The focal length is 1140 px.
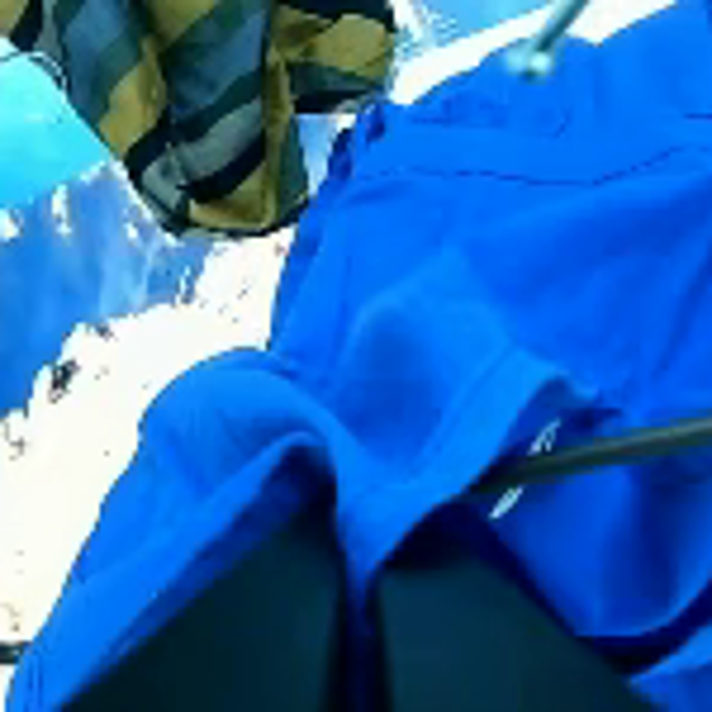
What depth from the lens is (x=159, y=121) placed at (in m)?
0.587

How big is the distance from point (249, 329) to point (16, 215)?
141 millimetres

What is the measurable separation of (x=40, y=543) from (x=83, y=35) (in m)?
0.260

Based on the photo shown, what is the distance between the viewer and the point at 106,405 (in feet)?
1.917

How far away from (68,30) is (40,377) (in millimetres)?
179

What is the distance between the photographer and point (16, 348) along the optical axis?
0.594 metres

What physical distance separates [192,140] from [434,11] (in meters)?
0.142

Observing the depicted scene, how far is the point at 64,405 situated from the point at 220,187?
0.140 meters

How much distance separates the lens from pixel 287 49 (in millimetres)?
596

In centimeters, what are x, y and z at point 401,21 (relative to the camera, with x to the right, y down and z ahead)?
(2.3, -17.5, 59.4)

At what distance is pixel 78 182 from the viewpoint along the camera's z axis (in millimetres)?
601

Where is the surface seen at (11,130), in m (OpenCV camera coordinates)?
(-0.185, -0.121, 0.607)

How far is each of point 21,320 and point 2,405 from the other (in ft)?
0.151

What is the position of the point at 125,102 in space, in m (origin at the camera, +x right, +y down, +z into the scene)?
(-0.117, -0.129, 0.576)

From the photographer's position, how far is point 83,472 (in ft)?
1.905

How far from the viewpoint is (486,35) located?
1.910 ft

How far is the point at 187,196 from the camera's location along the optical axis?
595 mm

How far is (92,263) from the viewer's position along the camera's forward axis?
0.596 metres
